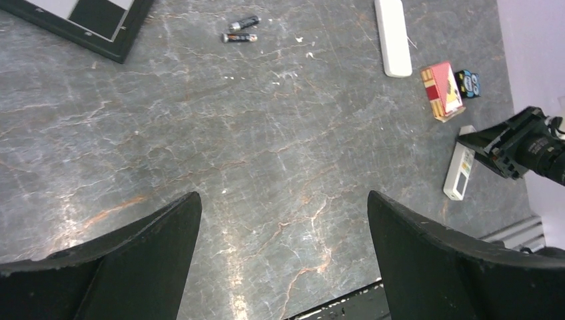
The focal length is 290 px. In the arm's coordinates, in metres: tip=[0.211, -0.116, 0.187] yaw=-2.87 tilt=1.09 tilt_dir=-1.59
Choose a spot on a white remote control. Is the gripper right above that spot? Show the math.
White remote control: pixel (391, 47)
Spot straight below the gripper: (202, 198)
Error right in the picture ≈ 0.285 m
Error up in the picture ≈ 0.237 m
Picture right, in the arm's axes = (cos(yaw), sin(yaw)) = (cos(-2.87), sin(-2.87)) = (-0.963, -0.268)
Picture up, in the arm's axes = (-sin(yaw), cos(yaw)) = (0.268, -0.963)
Move = error right · picture right + error up · picture up = 0.285 · (-0.963, -0.268) + 0.237 · (0.268, -0.963) = (-0.211, -0.305) m
New position = tip + move = (0.211, -0.116) + (-0.211, -0.305) = (0.000, -0.421) m
Distance to move = √((-0.211)² + (-0.305)²) = 0.371 m
Lined up (within 0.02 m)? 0.371 ≥ 0.02, so no
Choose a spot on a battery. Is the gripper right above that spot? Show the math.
Battery: pixel (250, 21)
Spot straight below the gripper: (202, 198)
Error right in the picture ≈ 0.047 m
Error up in the picture ≈ 0.211 m
Picture right, in the arm's axes = (cos(yaw), sin(yaw)) = (cos(-2.87), sin(-2.87)) = (-0.963, -0.268)
Picture up, in the arm's axes = (-sin(yaw), cos(yaw)) = (0.268, -0.963)
Move = error right · picture right + error up · picture up = 0.047 · (-0.963, -0.268) + 0.211 · (0.268, -0.963) = (0.011, -0.216) m
New position = tip + move = (0.211, -0.116) + (0.011, -0.216) = (0.222, -0.332) m
Distance to move = √(0.011² + (-0.216)²) = 0.216 m
Lined up (within 0.02 m)? 0.216 ≥ 0.02, so no
